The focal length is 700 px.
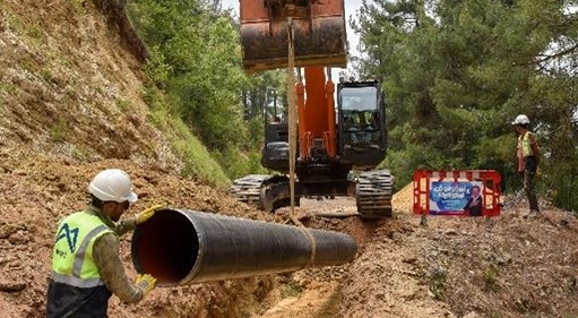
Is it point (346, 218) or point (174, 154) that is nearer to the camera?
point (346, 218)

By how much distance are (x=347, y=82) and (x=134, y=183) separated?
533cm

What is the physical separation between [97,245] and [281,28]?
504cm

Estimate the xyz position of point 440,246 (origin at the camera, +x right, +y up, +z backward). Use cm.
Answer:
(222, -128, -1032)

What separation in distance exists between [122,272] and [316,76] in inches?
304

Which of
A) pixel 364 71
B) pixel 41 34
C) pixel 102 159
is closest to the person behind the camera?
pixel 102 159

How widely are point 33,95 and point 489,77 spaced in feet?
38.3

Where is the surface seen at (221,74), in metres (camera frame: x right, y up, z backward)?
(-2.31, 2.89, -24.02)

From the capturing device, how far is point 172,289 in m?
6.99

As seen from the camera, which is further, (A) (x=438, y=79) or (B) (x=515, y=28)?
(A) (x=438, y=79)

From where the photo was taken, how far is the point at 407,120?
122ft

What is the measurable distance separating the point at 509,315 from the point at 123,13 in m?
14.3

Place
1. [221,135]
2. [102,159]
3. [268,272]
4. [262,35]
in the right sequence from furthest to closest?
[221,135]
[102,159]
[262,35]
[268,272]

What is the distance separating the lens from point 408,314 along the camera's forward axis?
677 centimetres

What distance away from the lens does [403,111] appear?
3709 centimetres

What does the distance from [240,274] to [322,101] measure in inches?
303

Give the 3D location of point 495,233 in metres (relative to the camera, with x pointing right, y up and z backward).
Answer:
(3.47, -1.25, -11.80)

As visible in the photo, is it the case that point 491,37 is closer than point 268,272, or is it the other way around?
point 268,272

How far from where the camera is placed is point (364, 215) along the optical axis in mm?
12400

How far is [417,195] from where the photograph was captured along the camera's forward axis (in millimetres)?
12756

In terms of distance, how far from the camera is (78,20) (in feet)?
53.2

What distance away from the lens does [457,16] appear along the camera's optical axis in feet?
99.6

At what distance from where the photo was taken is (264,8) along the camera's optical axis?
352 inches
